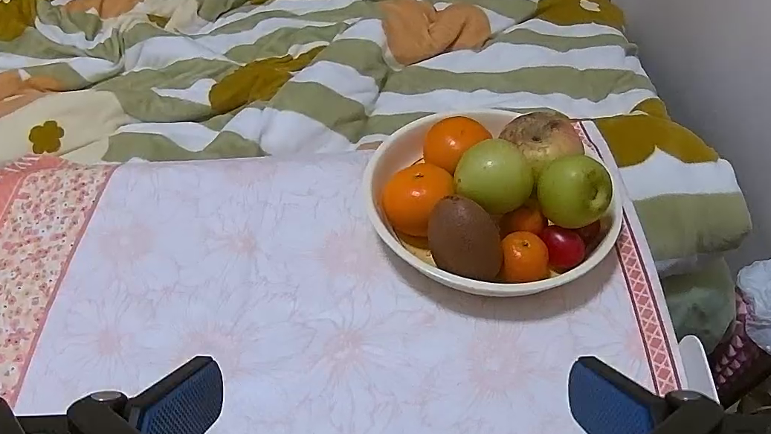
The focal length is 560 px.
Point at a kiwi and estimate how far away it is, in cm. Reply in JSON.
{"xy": [464, 234], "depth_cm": 35.3}
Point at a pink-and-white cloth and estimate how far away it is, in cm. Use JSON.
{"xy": [377, 389], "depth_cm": 33.9}
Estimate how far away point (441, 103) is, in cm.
86.9
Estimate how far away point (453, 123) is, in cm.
43.7
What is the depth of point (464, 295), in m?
0.387
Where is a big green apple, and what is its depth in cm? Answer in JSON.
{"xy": [575, 190], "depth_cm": 35.7}
